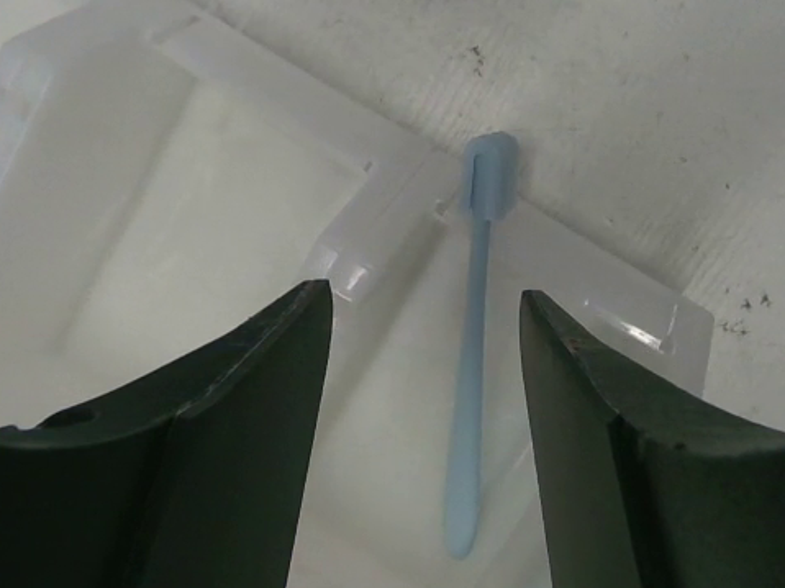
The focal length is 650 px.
Compared with the jaws, the toothbrush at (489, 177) is off to the right.
The toothbrush has a depth from the camera of 0.211 m.
